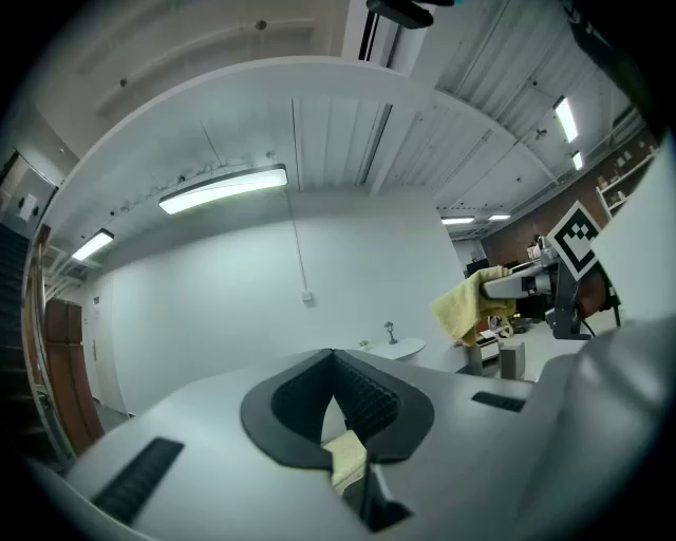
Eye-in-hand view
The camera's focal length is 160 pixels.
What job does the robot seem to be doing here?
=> Handling cloth, perhaps folding it
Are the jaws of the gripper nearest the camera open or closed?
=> They look closed or nearly closed, with their tips meeting.
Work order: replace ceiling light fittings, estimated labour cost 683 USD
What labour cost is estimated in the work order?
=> 683 USD
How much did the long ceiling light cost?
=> Can't tell from the photo
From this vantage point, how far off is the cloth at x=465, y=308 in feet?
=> 0.8 feet
